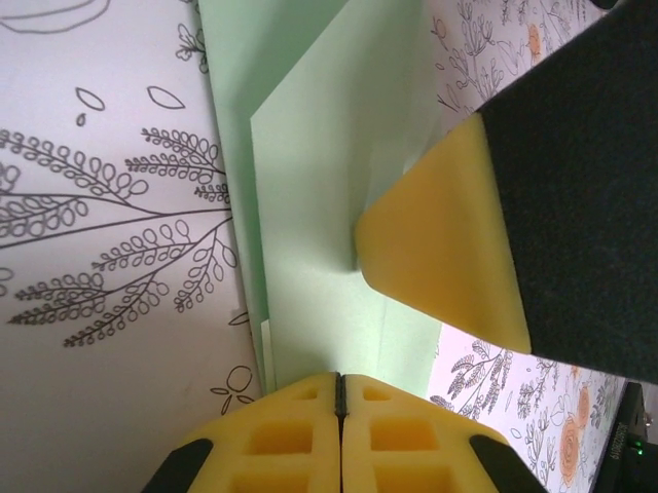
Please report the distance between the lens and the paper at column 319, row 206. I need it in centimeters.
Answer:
9.7 cm
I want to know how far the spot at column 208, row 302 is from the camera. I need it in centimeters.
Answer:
8.0 cm
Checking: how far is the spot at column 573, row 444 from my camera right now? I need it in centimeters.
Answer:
25.2 cm
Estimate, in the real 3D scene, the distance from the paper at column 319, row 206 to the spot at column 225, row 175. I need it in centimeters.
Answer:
2.4 cm
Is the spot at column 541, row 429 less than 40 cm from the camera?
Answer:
Yep
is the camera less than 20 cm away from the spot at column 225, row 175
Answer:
Yep
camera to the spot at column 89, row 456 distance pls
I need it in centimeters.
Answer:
6.4 cm
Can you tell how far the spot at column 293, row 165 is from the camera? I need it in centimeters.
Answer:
9.3 cm
